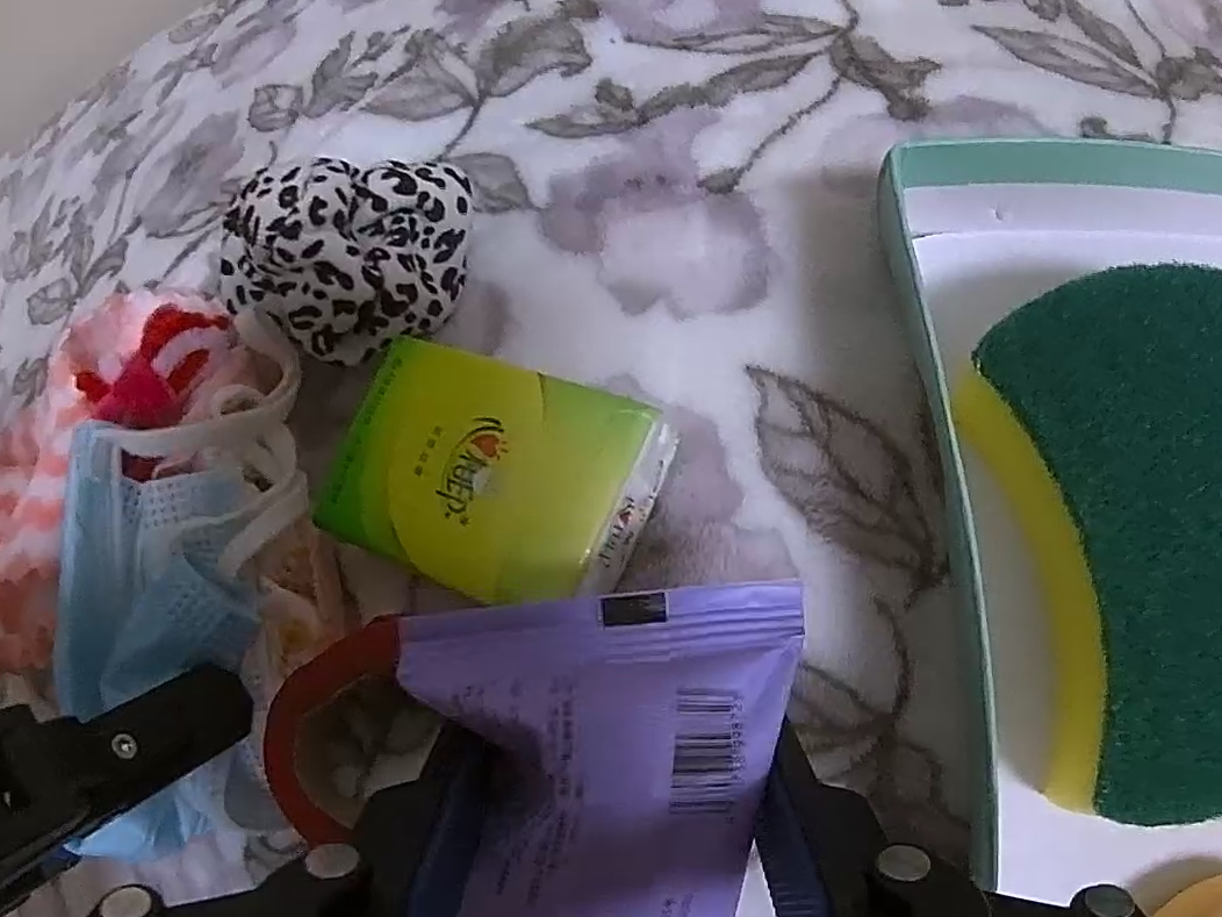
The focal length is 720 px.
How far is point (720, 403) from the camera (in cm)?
14.6
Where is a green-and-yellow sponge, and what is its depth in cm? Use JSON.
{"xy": [1190, 532], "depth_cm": 8.6}
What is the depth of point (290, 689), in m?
0.133
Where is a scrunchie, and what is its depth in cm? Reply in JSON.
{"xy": [353, 255], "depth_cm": 14.2}
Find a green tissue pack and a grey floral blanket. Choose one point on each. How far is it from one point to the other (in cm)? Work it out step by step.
Green tissue pack: at (479, 463), depth: about 13.1 cm
Grey floral blanket: at (712, 104), depth: about 16.7 cm
Gap in the image plane: about 11.6 cm
Depth gap = 16.7 - 13.1 = 3.6 cm
Distance = sqrt(gap in the image plane^2 + depth gap^2) = sqrt(11.6^2 + 3.6^2) = 12.1 cm
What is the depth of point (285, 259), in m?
0.137
